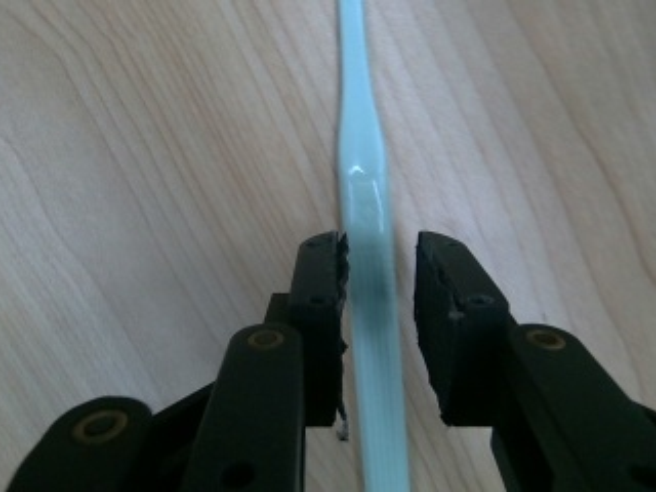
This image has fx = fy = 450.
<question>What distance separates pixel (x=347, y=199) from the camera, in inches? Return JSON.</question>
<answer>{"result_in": 4.6}</answer>
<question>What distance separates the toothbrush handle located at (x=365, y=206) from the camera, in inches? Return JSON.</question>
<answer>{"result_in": 4.4}</answer>
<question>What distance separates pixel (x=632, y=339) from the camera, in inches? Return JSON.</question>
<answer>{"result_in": 4.9}</answer>
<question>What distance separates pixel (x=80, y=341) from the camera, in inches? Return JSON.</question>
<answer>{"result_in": 4.7}</answer>
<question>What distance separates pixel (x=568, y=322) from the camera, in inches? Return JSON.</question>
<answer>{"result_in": 4.9}</answer>
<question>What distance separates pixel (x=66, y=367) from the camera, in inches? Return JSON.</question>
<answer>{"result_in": 4.8}</answer>
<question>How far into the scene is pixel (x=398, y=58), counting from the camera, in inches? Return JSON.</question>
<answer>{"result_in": 4.5}</answer>
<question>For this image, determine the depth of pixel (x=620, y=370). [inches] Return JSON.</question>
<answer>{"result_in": 5.0}</answer>
